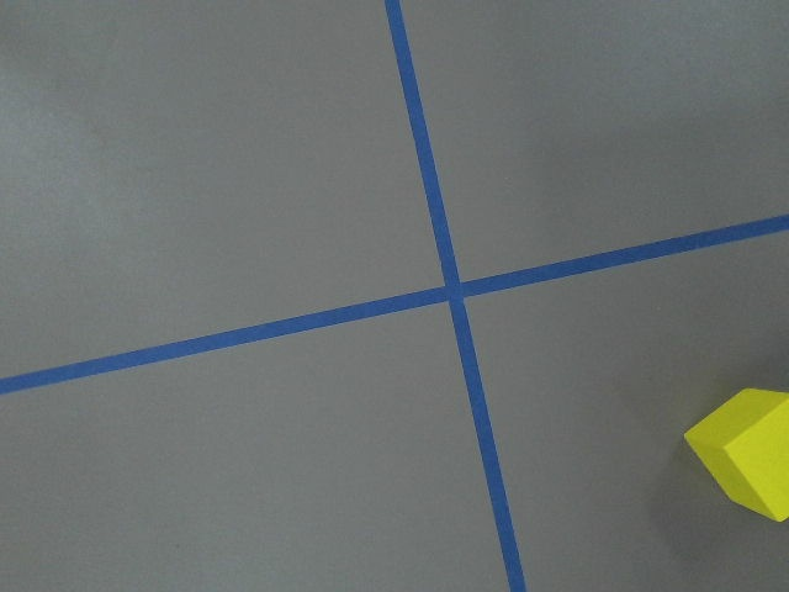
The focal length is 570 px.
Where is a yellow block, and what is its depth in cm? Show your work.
Location: (741, 440)
Endpoints: (736, 395), (736, 501)
Apparent size = 501 − 395 = 106 px
Real size ≈ 6.3 cm
Distance from the camera = focal length × real size / apparent size = 570 × 6.3 / 106 = 33.9 cm
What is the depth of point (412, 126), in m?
0.388
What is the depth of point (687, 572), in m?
0.360
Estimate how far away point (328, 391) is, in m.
0.377
